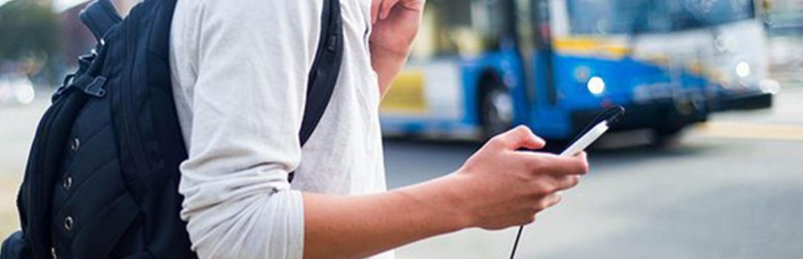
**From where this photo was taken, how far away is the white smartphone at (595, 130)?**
Maybe 153.5cm.

